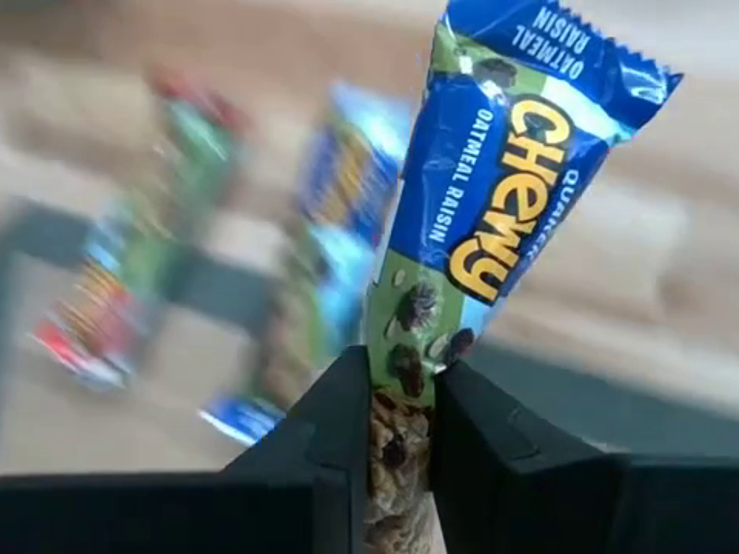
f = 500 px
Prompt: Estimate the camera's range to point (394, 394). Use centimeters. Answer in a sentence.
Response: The range from the camera to point (394, 394) is 8.7 centimeters.

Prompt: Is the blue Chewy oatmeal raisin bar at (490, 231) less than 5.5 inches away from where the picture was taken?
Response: Yes.

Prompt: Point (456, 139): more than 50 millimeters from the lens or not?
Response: Yes.

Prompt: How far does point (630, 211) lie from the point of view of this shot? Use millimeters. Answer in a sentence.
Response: From the lens, point (630, 211) is about 171 millimeters away.

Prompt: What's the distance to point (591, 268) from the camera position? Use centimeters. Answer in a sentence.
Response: Relative to the camera, point (591, 268) sits at a depth of 17.5 centimeters.

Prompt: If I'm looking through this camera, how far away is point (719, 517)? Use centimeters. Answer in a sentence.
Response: The depth of point (719, 517) is 3.7 centimeters.

